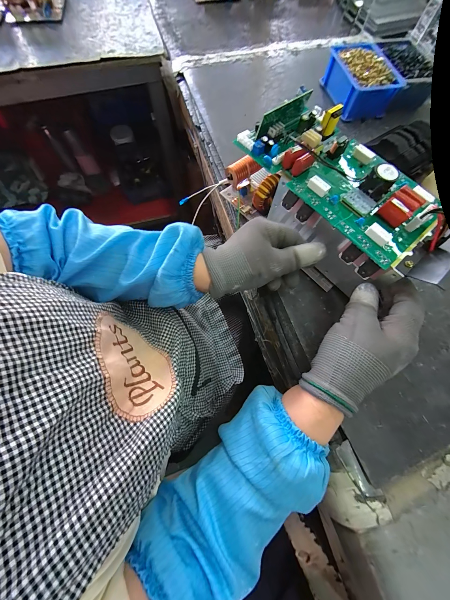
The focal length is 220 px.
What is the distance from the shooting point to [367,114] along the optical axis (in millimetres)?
463

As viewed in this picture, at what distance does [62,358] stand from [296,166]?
29.2 centimetres

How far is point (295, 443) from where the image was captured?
20.1 cm

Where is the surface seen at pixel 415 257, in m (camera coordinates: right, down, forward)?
(0.201, -0.045, 0.234)

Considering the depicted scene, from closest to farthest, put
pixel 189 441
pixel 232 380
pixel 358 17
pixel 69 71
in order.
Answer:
pixel 189 441
pixel 232 380
pixel 69 71
pixel 358 17

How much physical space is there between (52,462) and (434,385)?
1.306 ft

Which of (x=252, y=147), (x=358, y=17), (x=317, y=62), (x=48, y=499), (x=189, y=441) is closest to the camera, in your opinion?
(x=48, y=499)

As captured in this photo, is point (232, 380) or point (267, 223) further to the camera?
point (232, 380)

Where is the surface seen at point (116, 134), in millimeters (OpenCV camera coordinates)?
(-496, -759, 1015)

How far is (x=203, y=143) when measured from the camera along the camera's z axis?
0.438 meters

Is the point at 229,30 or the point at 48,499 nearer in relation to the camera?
the point at 48,499

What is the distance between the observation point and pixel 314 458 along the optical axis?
0.201 metres

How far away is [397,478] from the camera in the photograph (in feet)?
0.758

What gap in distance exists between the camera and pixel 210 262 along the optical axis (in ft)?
0.790

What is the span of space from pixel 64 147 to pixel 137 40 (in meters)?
0.597

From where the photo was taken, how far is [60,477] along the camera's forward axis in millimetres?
145

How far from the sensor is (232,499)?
202mm

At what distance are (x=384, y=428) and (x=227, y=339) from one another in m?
0.267

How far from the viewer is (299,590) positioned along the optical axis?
0.426 metres

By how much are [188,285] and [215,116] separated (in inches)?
17.30

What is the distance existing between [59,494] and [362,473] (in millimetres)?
271

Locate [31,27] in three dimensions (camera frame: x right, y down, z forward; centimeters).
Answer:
(-46.4, -65.5, 53.2)

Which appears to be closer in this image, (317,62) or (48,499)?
(48,499)
